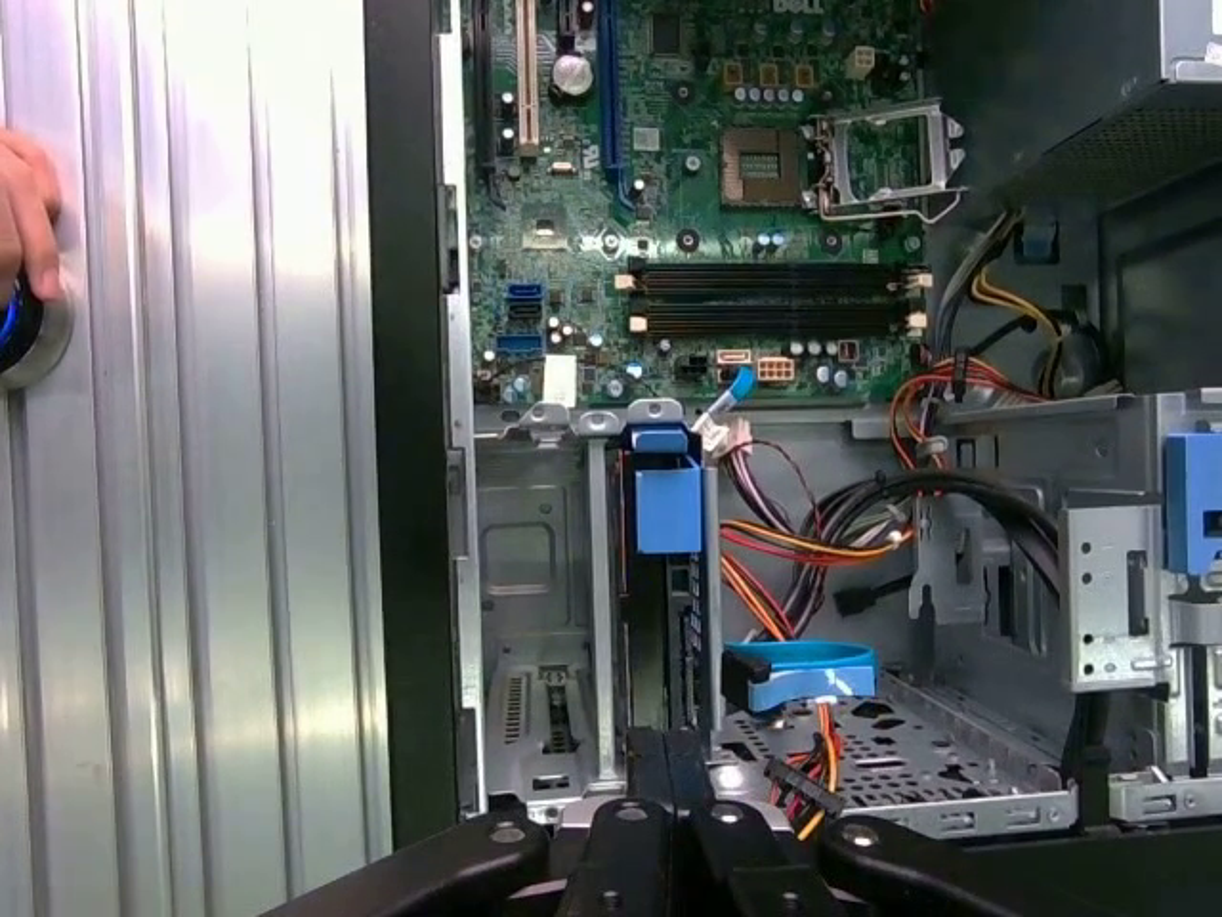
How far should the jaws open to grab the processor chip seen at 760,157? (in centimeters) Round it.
4
